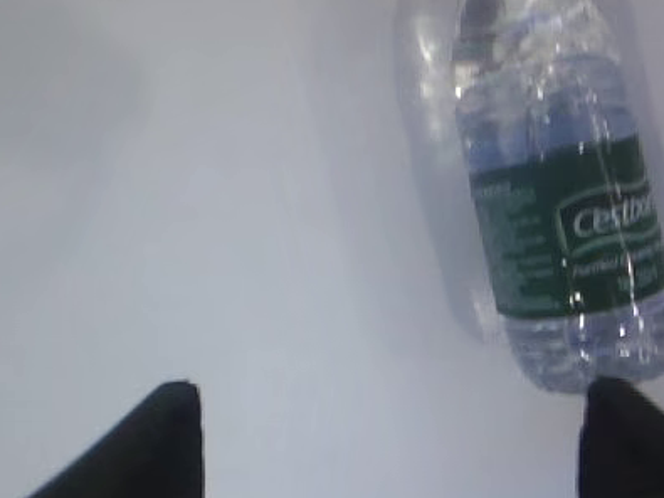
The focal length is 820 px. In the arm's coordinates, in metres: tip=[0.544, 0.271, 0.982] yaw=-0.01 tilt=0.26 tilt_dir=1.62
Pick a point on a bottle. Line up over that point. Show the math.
Bottle: pixel (579, 266)
Spot straight below the gripper: (391, 245)
Offset right in the image ≈ 0.060 m
Offset up in the image ≈ 0.003 m
Image right, in the arm's axes = (cos(yaw), sin(yaw)) = (cos(-0.01), sin(-0.01)) = (1.000, -0.010)
Image up, in the arm's axes = (-sin(yaw), cos(yaw)) = (0.010, 1.000)
Move = offset right × image right + offset up × image up = 0.060 × (1.000, -0.010) + 0.003 × (0.010, 1.000) = (0.060, 0.002) m
New position = tip + move = (0.544, 0.271) + (0.060, 0.002) = (0.604, 0.273) m
Length of the move = √(0.060² + 0.002²) = 0.060 m
Lined up before the move (within 0.02 m)? 0.060 ≥ 0.02, so no
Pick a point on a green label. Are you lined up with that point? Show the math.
Green label: pixel (570, 231)
Spot straight below the gripper: (391, 245)
Offset right in the image ≈ 0.057 m
Offset up in the image ≈ 0.014 m
Image right, in the arm's axes = (cos(yaw), sin(yaw)) = (cos(-0.01), sin(-0.01)) = (1.000, -0.010)
Image up, in the arm's axes = (-sin(yaw), cos(yaw)) = (0.010, 1.000)
Move = offset right × image right + offset up × image up = 0.057 × (1.000, -0.010) + 0.014 × (0.010, 1.000) = (0.057, 0.013) m
New position = tip + move = (0.544, 0.271) + (0.057, 0.013) = (0.601, 0.284) m
Length of the move = √(0.057² + 0.013²) = 0.058 m
Lined up (within 0.02 m)? 0.058 ≥ 0.02, so no
